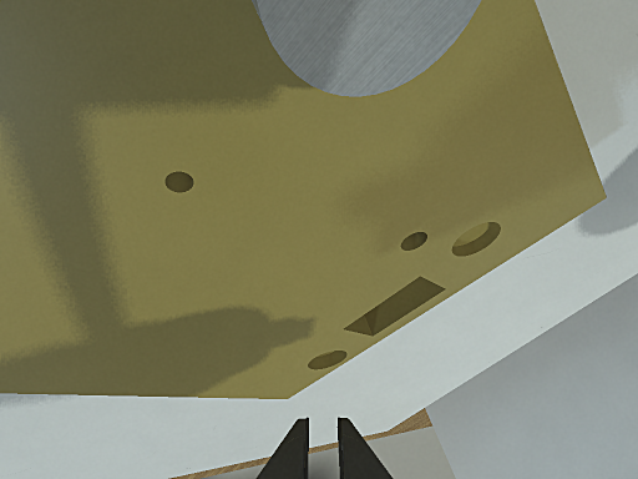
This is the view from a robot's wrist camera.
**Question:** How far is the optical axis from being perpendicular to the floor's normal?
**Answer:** 38°

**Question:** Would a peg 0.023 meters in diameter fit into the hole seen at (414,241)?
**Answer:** nope

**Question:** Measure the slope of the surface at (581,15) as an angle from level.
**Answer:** 0°

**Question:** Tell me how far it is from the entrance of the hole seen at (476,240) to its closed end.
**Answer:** 0.006 meters

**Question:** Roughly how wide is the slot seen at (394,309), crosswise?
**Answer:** 0.027 meters

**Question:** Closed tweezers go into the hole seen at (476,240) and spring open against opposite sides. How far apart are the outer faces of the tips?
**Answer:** 0.022 meters

